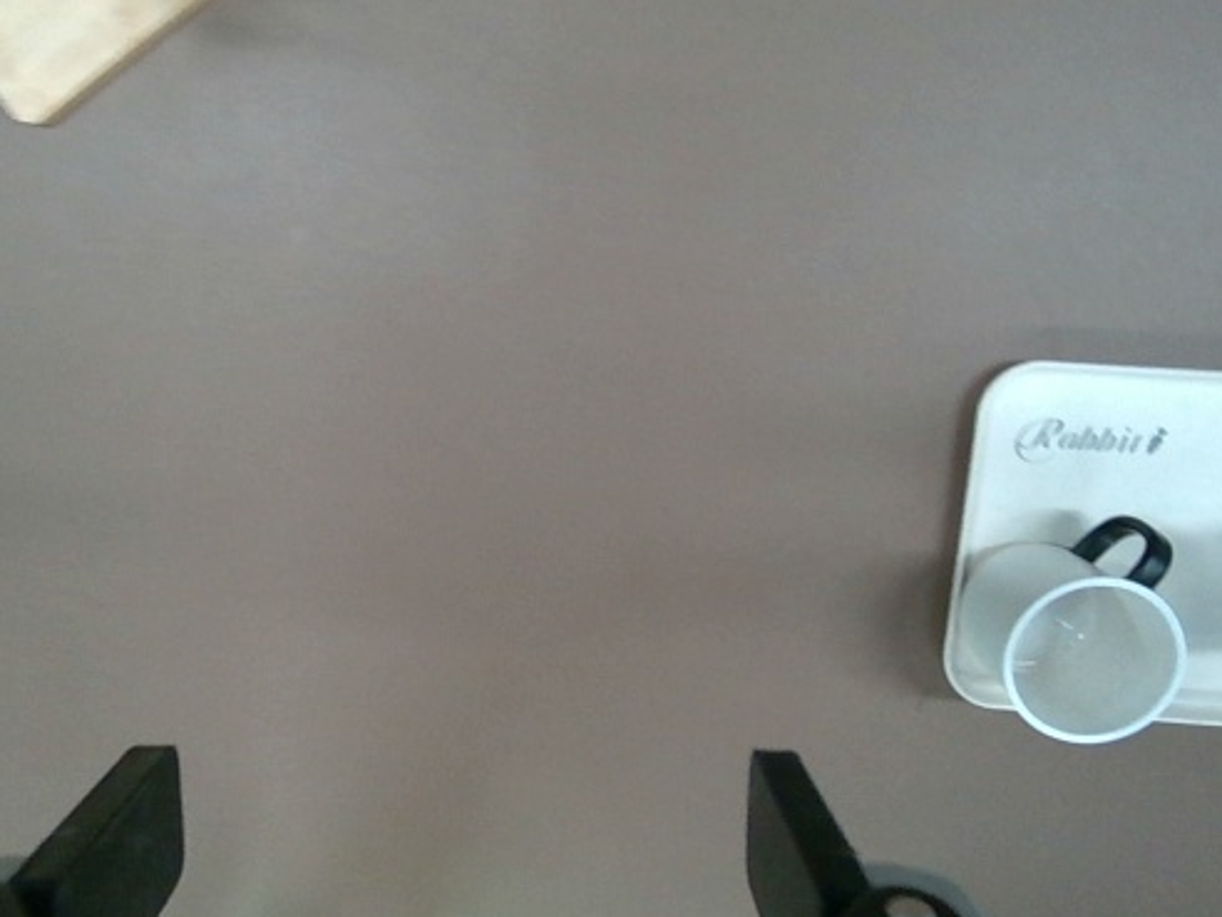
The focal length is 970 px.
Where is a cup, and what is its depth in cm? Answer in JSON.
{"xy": [1081, 644], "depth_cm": 60.1}
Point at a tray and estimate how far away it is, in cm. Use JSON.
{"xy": [1193, 451], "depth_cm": 57.8}
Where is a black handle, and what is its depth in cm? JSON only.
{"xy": [1153, 562], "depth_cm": 51.9}
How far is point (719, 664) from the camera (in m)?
0.62
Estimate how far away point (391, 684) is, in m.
0.64
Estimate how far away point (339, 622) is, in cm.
63.8
